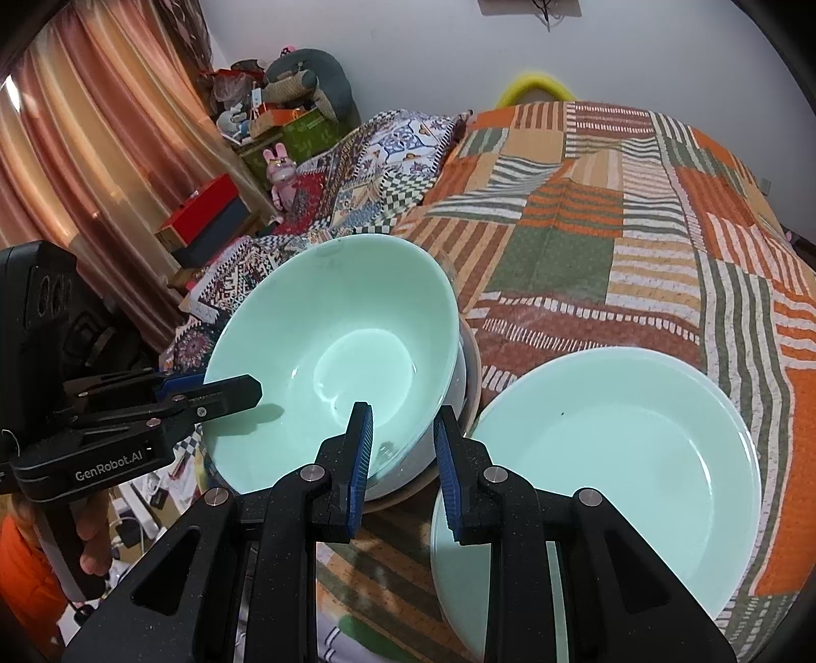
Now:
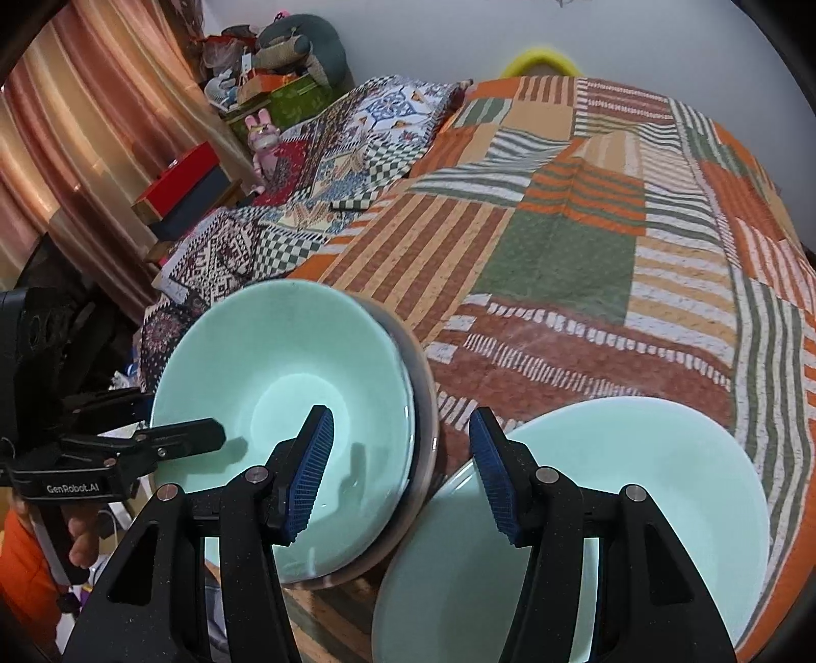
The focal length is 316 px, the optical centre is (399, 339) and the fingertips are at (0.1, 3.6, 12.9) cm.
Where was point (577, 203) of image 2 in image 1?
[565, 216]
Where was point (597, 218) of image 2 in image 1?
[582, 226]
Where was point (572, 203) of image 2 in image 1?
[561, 216]
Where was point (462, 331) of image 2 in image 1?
[480, 318]
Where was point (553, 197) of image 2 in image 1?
[545, 213]
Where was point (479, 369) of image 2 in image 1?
[495, 343]
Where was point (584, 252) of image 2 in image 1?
[572, 253]
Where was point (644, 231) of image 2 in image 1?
[621, 233]
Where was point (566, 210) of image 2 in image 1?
[556, 222]
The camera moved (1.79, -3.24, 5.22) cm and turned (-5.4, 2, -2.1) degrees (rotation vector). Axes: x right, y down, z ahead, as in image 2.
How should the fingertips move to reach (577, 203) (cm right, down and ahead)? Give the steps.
Match in image 1: (565, 216)
Lens distortion: too large to triangulate
Depth by eye ≈ 22.3 cm
Right of the camera ≈ 15.4 cm
Down from the camera ≈ -11.8 cm
From the fingertips = (right, down, depth) - fingertips = (15.4, -11.8, 22.3) - (0.1, 3.6, 12.9) = (15.3, -15.4, 9.4) cm
Would closing now pinch that exact spot? no
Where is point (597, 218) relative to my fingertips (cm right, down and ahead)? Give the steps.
Match in image 1: (582, 226)
Lens distortion: large, but it has little effect on this depth
With the camera's turn undone = (582, 226) rotated by (5.4, -2, 2.1) degrees = (579, 201)
Parallax in x = 579 - 597 = -18 px
Pixels from centre = 579 - 399 = 180 px
Depth = (focal length · move right - pixels from centre · move ahead) / parallax = (316 · 1.79 - 180 · 5.22) / (-18) = (565.64 - 939.6) / (-18) = -373.96 / (-18) = 20.8 cm
Right of the camera ≈ 16.3 cm
Down from the camera ≈ -10.0 cm
From the fingertips = (right, down, depth) - fingertips = (16.3, -10.0, 20.8) - (0.1, 3.6, 12.9) = (16.2, -13.6, 7.9) cm
Would closing now pinch that exact spot? no
